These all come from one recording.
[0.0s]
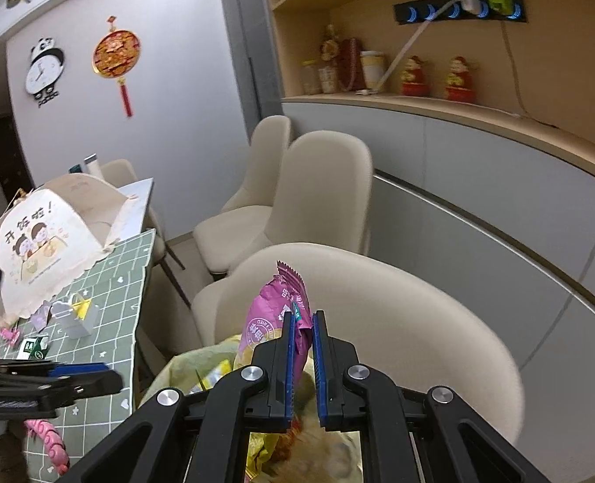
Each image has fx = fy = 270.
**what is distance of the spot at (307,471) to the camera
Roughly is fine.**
15 cm

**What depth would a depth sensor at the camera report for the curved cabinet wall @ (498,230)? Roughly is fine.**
41 cm

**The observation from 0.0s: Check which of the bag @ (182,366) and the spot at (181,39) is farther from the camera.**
the spot at (181,39)

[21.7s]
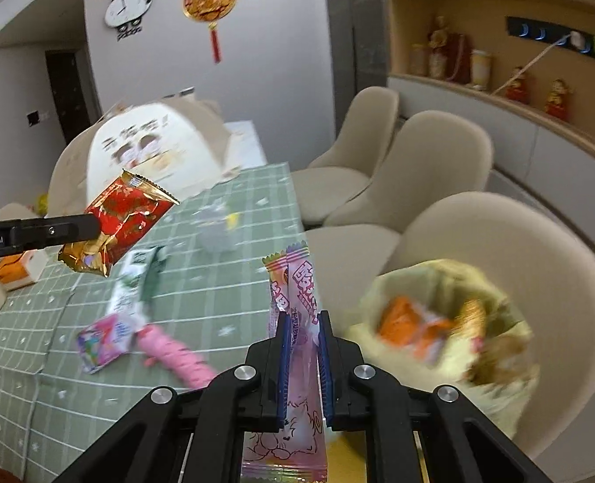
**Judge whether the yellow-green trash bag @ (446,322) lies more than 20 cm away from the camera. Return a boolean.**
true

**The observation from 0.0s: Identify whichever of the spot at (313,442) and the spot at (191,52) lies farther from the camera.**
the spot at (191,52)

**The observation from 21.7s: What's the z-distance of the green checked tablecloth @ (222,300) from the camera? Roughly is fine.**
33 cm

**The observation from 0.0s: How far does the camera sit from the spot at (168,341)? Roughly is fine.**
121 cm

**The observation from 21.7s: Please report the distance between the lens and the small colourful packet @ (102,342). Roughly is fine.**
25 cm

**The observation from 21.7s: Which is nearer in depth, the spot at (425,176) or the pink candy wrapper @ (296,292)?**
the pink candy wrapper @ (296,292)

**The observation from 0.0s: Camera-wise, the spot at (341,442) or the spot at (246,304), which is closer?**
the spot at (341,442)

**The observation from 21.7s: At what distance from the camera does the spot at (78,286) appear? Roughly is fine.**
37 cm

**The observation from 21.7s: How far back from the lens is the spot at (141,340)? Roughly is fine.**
25 cm

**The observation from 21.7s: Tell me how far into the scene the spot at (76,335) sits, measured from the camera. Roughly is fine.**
29 cm

